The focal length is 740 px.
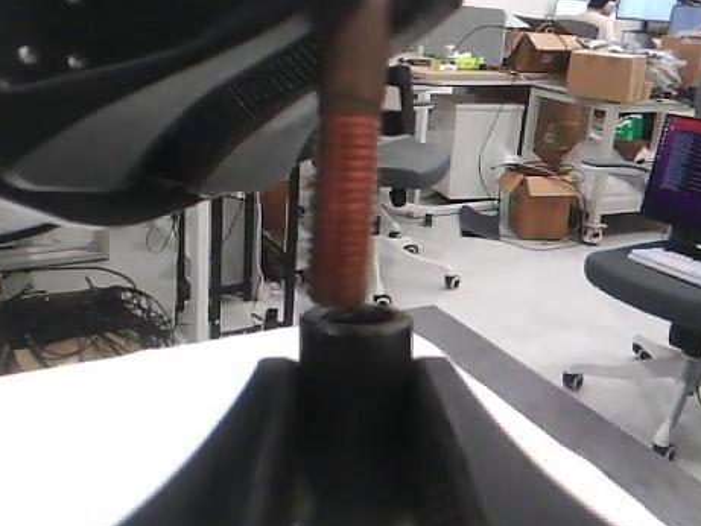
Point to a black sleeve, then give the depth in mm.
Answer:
(356, 406), 107 mm

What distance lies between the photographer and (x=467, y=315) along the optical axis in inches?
105.19

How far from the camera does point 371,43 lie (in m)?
0.10

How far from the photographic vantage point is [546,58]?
12.112ft

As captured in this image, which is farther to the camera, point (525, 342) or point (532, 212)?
point (532, 212)

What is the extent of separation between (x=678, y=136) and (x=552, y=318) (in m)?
0.82

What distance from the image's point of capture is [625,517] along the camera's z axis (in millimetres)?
581

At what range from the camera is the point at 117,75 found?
0.385 ft

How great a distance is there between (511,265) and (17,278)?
1.95 metres

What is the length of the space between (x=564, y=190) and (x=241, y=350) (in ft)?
9.53

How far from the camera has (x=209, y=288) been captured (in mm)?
2065

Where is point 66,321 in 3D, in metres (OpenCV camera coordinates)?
(-0.769, 0.156, 2.057)

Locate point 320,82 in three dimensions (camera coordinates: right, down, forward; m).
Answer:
(-0.004, -0.025, 0.101)

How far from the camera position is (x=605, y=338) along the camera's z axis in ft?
8.46

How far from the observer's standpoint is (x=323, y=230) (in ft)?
0.35

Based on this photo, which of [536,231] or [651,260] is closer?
[651,260]

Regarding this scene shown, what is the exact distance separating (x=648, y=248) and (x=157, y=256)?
184.4 cm

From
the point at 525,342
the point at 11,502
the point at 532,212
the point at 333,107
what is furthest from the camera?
the point at 532,212
